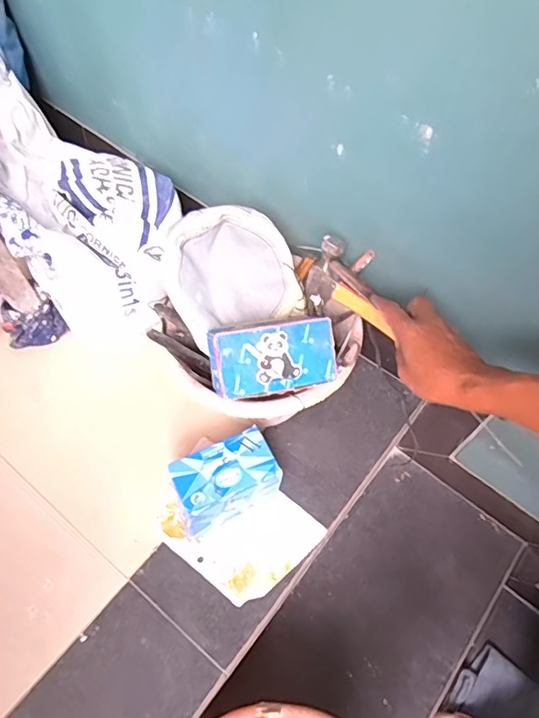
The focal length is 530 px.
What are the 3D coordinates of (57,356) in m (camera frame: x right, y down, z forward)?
(-0.347, -0.005, 0.859)

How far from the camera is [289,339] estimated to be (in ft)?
1.99

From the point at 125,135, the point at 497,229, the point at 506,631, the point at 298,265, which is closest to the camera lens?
the point at 497,229

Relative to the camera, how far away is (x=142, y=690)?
0.60 m

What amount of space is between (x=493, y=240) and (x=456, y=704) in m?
0.84

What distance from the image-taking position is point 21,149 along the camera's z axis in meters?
0.79

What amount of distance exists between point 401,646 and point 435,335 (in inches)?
22.13

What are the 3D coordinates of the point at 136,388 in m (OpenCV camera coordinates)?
(-0.208, 0.047, 0.823)

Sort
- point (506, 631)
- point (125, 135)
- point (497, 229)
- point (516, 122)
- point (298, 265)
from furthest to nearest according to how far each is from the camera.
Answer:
point (506, 631), point (125, 135), point (298, 265), point (497, 229), point (516, 122)

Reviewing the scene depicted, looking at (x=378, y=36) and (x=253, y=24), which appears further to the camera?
(x=253, y=24)

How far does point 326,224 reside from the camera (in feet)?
2.35

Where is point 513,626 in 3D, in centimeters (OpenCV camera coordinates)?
(48.1, 52.7, 103.7)

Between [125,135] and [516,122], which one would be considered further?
[125,135]

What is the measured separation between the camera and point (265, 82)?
623mm

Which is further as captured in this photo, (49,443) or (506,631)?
(506,631)

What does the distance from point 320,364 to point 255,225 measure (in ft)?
0.65

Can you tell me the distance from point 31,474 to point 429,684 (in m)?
0.67

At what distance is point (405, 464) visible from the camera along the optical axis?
974mm

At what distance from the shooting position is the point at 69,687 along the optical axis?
0.60m

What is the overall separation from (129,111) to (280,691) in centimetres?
90.2

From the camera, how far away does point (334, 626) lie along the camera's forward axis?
0.83 metres

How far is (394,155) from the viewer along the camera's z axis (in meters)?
0.58

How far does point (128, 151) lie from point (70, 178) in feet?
0.56
